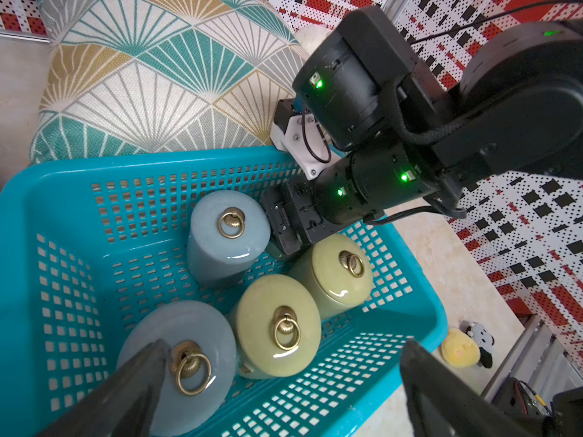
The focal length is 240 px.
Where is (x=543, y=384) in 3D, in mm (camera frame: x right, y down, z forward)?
(438, 271, 453)

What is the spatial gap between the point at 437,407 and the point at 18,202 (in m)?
0.26

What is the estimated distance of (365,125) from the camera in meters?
0.16

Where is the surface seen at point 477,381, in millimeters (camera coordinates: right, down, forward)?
(288, 238, 399)

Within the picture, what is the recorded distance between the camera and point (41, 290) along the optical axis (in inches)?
6.09

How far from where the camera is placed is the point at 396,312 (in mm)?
316

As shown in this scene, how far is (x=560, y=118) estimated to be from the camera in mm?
109

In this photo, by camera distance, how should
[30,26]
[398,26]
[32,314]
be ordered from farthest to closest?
1. [398,26]
2. [30,26]
3. [32,314]

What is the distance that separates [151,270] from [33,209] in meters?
0.12

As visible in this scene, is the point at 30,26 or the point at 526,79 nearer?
the point at 526,79

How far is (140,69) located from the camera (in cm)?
21.2

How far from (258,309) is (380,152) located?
0.15 meters

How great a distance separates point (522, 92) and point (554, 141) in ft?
0.08

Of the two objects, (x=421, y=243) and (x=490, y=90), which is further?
(x=421, y=243)

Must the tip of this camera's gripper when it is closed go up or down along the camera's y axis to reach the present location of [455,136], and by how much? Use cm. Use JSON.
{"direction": "up", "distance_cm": 9.1}

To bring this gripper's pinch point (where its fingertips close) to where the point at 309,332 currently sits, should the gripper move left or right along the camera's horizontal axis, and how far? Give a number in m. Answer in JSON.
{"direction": "right", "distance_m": 0.020}

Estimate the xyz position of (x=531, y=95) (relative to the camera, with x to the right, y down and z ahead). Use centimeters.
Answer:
(10.3, -5.0, 11.0)

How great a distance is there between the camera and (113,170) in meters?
0.20

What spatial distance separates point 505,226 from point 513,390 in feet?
1.05

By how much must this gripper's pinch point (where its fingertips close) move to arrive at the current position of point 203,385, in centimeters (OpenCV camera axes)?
(-5.5, 5.6, 6.8)

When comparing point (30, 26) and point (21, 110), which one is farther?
point (30, 26)

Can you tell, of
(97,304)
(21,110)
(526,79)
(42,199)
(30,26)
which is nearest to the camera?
(526,79)

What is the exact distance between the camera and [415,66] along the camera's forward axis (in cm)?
15.2

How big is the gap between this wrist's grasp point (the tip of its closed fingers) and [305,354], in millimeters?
127

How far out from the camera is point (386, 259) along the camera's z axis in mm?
324

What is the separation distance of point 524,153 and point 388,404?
31.7 cm

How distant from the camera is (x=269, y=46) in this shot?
300mm
